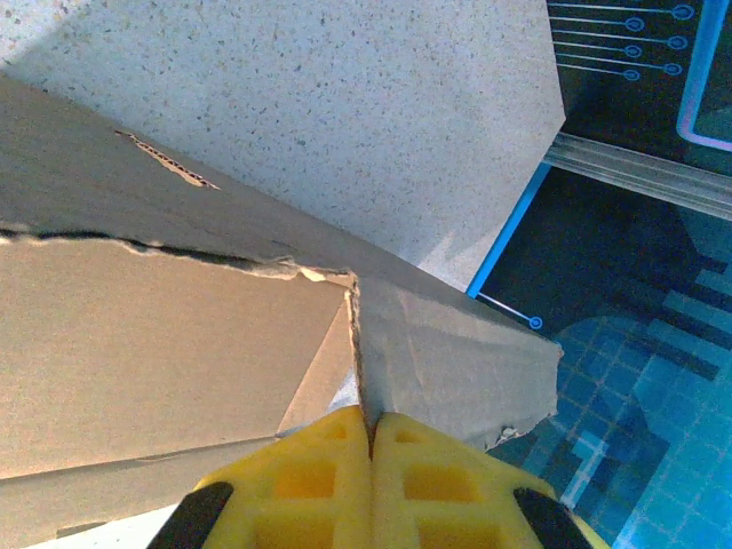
depth reading for point <388, 176> ... 385 mm
point <496, 238> range from camera ... 684 mm
point <442, 124> range from camera ... 410 mm
front-most of point <427, 435>, point <561, 165> ... Point <427, 435>
depth at point <453, 190> ... 480 mm
